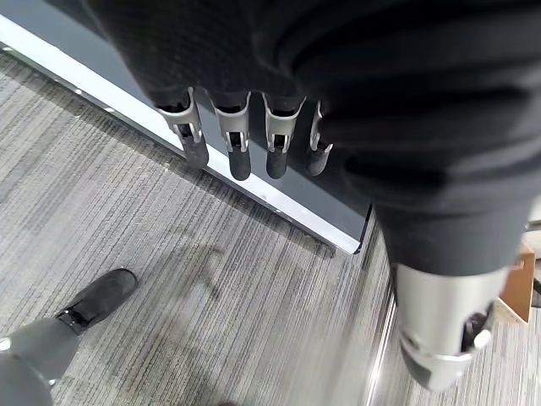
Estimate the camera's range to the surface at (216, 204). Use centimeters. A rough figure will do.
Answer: 59 centimeters
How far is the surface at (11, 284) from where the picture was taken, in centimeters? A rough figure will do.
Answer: 45 centimeters
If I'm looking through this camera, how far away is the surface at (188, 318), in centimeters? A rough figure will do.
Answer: 55 centimeters
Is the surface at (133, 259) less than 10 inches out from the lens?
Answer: no
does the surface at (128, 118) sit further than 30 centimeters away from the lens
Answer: yes
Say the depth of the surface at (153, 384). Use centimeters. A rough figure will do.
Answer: 51 centimeters
